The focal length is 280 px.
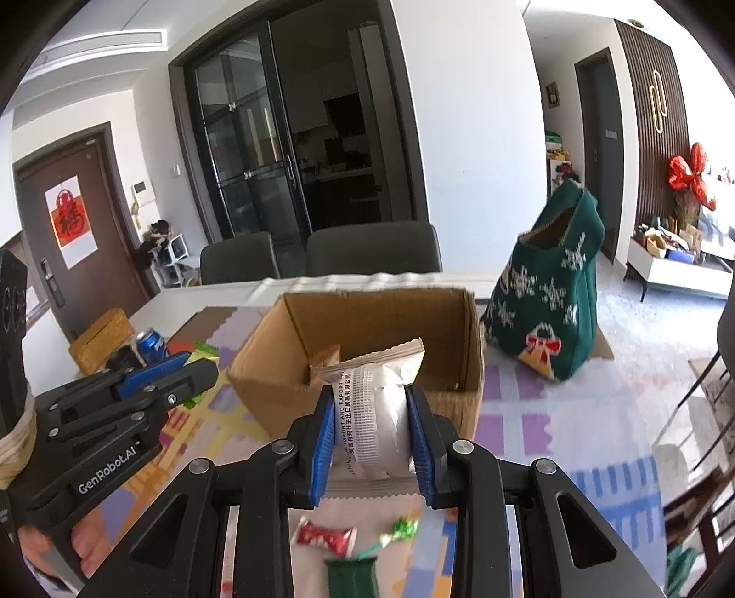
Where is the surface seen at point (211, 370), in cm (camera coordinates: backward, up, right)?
(-14.7, -3.2, -9.5)

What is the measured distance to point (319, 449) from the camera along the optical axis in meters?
0.078

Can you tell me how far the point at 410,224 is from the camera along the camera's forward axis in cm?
69.2

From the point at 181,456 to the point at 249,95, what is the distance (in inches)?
72.77

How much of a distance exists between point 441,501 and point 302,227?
174.9 cm

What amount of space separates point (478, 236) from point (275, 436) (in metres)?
1.318

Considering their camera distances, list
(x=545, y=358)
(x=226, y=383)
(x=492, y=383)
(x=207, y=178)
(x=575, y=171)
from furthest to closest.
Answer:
(x=575, y=171) > (x=207, y=178) > (x=226, y=383) > (x=492, y=383) > (x=545, y=358)

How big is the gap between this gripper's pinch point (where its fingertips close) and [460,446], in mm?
60

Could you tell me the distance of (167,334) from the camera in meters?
0.659

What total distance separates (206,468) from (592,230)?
40.2 cm

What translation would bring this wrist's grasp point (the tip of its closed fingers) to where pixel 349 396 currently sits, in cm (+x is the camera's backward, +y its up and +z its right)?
(2.1, 0.5, -1.0)

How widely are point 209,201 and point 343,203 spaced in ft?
6.510

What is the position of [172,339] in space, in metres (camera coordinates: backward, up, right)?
(-0.623, -0.061, -0.534)

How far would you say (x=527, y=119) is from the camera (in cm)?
89.6

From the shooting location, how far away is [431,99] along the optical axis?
0.971 metres

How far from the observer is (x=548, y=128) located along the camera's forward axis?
2.789 metres

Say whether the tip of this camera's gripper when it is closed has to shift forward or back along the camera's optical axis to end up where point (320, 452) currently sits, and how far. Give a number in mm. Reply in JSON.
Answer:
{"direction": "back", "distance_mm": 51}

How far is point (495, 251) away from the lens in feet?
4.355

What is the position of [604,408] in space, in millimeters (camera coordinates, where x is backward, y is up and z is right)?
(-274, -125, 318)

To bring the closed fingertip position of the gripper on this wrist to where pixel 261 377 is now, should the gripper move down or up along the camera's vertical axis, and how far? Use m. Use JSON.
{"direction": "down", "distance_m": 0.033}

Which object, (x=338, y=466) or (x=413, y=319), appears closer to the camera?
(x=338, y=466)

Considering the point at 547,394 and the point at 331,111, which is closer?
the point at 547,394

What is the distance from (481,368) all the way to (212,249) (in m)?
1.077

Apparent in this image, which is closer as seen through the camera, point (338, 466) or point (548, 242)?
point (338, 466)

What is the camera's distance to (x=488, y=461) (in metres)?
0.066

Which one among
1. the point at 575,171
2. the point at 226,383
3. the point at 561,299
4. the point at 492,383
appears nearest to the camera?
the point at 561,299

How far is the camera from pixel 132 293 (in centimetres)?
175.3
